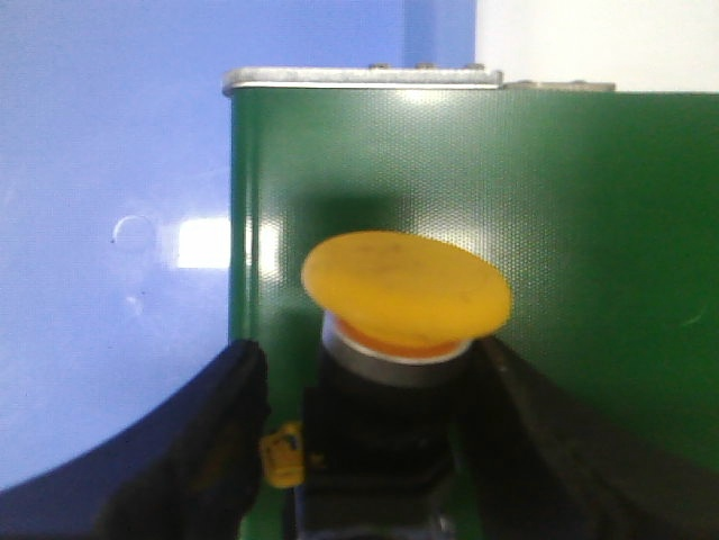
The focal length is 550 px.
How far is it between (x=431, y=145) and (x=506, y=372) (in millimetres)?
75

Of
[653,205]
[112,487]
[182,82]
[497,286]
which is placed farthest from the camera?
[182,82]

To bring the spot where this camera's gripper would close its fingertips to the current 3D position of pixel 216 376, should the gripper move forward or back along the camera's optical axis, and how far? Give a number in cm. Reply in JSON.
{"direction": "back", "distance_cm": 2.3}

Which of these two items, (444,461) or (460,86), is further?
(460,86)

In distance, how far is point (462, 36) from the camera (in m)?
0.214

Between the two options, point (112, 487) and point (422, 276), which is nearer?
point (112, 487)

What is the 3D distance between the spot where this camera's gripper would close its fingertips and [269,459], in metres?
0.021

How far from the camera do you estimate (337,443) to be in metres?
0.105

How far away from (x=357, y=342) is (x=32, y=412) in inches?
7.25

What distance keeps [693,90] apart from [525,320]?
5.34 inches

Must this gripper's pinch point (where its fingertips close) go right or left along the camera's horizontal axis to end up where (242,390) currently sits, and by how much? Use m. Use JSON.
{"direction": "left", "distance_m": 0.019}

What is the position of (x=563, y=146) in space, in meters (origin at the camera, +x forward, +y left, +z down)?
(0.148, -0.054, -0.027)

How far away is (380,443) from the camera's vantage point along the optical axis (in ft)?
0.333

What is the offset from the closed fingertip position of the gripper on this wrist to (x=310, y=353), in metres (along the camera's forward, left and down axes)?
(0.032, 0.013, -0.005)

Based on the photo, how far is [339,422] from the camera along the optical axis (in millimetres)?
104

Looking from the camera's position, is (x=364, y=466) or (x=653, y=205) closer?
(x=364, y=466)

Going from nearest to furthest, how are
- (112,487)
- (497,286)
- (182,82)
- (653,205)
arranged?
(112,487) → (497,286) → (653,205) → (182,82)

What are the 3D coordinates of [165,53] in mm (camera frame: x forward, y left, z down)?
(215, 75, -75)

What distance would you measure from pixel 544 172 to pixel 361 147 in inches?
1.94

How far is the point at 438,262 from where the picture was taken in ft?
0.352

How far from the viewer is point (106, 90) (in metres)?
0.216

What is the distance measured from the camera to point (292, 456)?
10.6 centimetres

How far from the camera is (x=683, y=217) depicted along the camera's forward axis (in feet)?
0.485

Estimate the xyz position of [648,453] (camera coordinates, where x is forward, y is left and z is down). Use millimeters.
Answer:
(68, -35, 25)

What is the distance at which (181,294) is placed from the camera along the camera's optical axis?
0.713 ft

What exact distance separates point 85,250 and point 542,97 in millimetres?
175

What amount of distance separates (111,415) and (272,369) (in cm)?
10.6
